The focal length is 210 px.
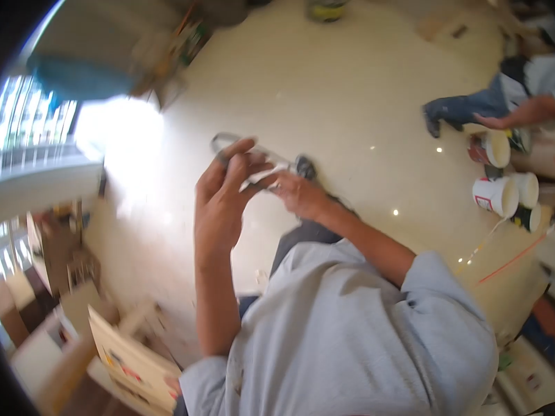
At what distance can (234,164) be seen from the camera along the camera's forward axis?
26.4cm

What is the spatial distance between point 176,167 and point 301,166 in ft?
2.92

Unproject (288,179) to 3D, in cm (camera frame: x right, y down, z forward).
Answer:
(2.2, -6.0, 44.1)

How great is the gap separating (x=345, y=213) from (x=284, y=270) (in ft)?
0.79

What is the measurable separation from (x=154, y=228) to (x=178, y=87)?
3.532ft

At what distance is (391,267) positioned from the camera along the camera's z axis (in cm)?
38.3

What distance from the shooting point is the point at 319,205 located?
1.373 ft

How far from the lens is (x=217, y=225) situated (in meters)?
0.25

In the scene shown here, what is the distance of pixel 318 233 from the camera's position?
62.7cm

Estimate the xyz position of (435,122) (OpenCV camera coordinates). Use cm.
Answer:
(110.5, -64.1, 111.7)

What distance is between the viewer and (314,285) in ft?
1.20

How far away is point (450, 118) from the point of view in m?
0.95

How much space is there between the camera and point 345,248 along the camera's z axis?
1.727 ft

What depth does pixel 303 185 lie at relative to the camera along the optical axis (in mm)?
431

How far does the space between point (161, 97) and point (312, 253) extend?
4.879 feet

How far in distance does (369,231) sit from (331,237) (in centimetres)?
20.8

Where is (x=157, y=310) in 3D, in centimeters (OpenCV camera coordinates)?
(-122.1, 98.0, 168.7)
